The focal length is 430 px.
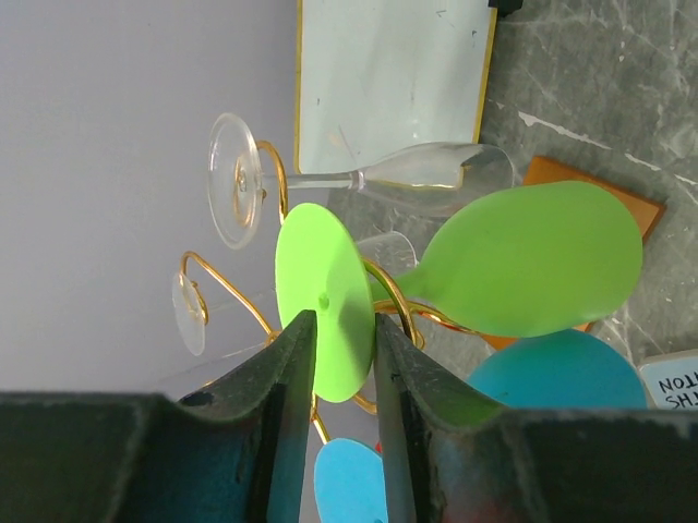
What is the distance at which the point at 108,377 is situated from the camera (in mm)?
654

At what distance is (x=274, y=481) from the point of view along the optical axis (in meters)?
0.07

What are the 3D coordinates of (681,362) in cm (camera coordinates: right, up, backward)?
(27.2, -8.0, -34.5)

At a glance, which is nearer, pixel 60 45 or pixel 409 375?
pixel 409 375

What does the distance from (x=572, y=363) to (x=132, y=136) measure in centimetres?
50.0

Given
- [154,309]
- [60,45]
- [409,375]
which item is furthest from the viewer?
[154,309]

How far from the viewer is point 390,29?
445mm

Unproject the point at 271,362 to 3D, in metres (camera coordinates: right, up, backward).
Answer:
(-0.017, -0.022, -0.096)

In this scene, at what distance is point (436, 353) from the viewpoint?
1.935 ft

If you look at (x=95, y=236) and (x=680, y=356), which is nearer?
(x=680, y=356)

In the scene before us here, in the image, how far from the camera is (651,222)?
13.61 inches

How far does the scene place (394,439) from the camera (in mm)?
88

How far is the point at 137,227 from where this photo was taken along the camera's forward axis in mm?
558

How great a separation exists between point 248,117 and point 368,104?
17.9 centimetres

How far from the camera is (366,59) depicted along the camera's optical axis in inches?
18.14

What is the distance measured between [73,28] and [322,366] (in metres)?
0.45

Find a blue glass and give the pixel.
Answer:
(556, 372)

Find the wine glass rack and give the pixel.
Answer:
[224,286]

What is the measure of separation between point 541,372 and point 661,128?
26.0cm
